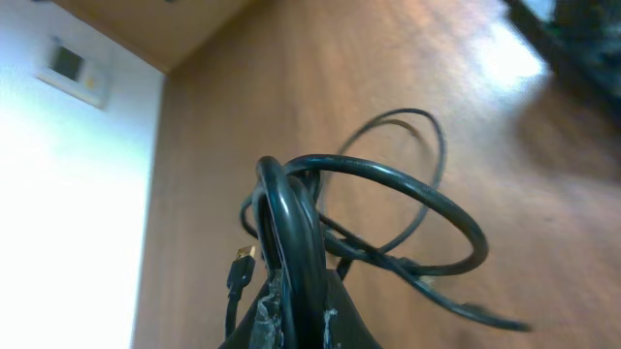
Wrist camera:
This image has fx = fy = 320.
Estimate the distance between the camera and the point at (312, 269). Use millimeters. 81 millimeters
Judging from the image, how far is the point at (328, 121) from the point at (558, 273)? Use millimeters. 330 millimeters
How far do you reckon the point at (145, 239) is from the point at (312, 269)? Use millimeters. 676 millimeters
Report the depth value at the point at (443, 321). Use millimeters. 300 millimeters
